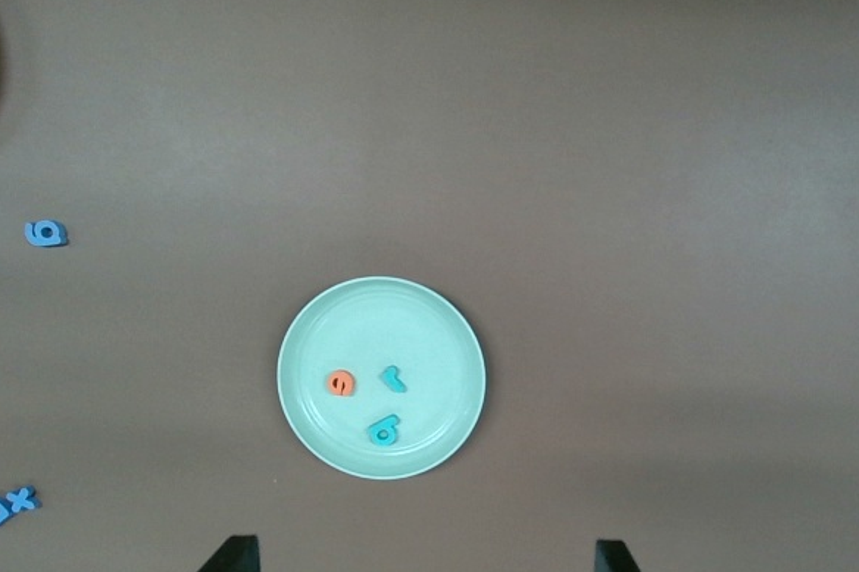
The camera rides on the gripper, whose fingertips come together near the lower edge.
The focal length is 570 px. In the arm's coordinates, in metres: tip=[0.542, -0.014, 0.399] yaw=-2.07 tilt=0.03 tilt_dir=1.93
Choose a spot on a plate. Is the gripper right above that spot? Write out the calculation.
Plate: at (380, 365)
Where the gripper would land: (462, 351)
Gap right in the image ≈ -0.081 m
Gap up in the image ≈ -0.014 m
Image right, in the arm's axes = (cos(yaw), sin(yaw)) = (cos(-2.07), sin(-2.07)) = (-0.479, -0.878)
Image up, in the arm's axes = (-sin(yaw), cos(yaw)) = (0.878, -0.479)
Move = gap right * image right + gap up * image up = -0.081 * (-0.479, -0.878) + (-0.014) * (0.878, -0.479) = (0.027, 0.078) m
Target = tip + move = (0.542, -0.014) + (0.027, 0.078) = (0.569, 0.064) m
Length of the move = sqrt(0.027^2 + 0.078^2) = 0.083 m
Lined up (within 0.02 m)? 0.083 >= 0.02, so no
